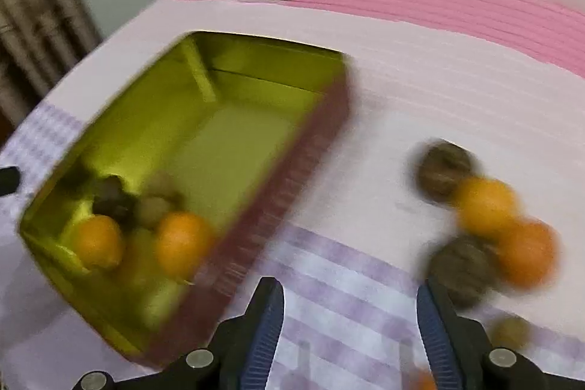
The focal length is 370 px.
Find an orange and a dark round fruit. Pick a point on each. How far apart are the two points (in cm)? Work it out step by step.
Orange: pixel (486, 204), depth ~ 18.7 cm
Dark round fruit: pixel (446, 163), depth ~ 21.5 cm
Gap in the image plane ~ 2.8 cm
Depth gap = 21.5 - 18.7 = 2.8 cm
Straight-line distance = sqrt(gap in the image plane**2 + depth gap**2) = sqrt(2.8**2 + 2.8**2) = 4.0 cm
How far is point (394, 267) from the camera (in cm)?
20.3
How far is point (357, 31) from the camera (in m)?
0.344
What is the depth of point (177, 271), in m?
0.190
